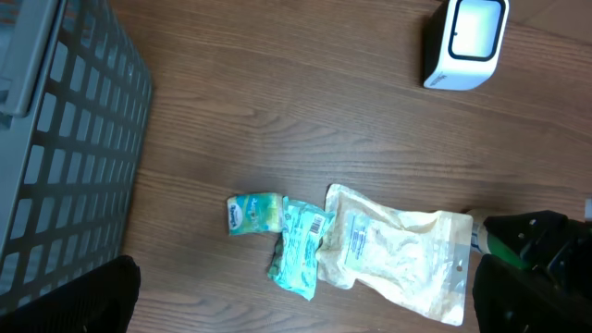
<question>How far away from the viewer does the surface at <382, 253> sit?
A. 11.4in B. 16.8in</question>
<answer>B</answer>
<question>Please report the distance between the lens and the surface at <408, 180>.
A. 11.6in B. 7.2in C. 18.5in</question>
<answer>C</answer>
<question>What distance is the surface at <263, 111> from the camera at?
A. 33.6in B. 119.0in C. 63.2in D. 17.9in</question>
<answer>D</answer>
<question>Distance of the surface at <248, 153> from the lens?
A. 17.6in B. 8.2in</question>
<answer>A</answer>
